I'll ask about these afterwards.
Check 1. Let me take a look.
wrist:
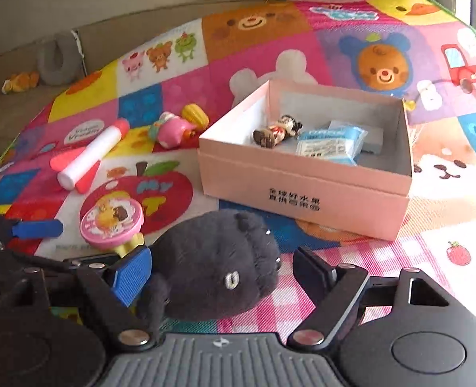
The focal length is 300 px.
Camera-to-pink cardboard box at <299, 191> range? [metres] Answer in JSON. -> {"result_m": 0.254}
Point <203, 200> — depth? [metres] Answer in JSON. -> {"result_m": 0.308}
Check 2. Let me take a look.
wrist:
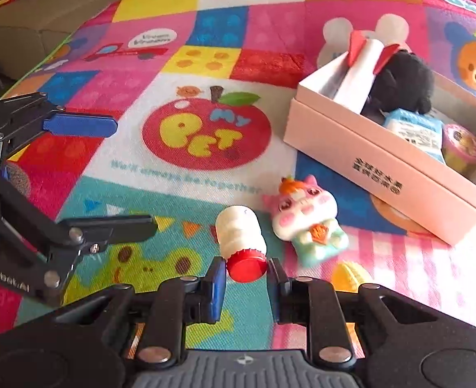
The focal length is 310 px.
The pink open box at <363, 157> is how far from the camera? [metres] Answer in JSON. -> {"result_m": 0.246}
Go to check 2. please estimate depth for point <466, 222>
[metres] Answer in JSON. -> {"result_m": 0.206}
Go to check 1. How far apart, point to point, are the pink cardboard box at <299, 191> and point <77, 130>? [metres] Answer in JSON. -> {"result_m": 0.468}
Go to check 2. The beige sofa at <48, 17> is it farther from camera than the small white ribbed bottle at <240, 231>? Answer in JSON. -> {"result": true}
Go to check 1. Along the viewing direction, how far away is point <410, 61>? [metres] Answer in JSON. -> {"result_m": 0.385}
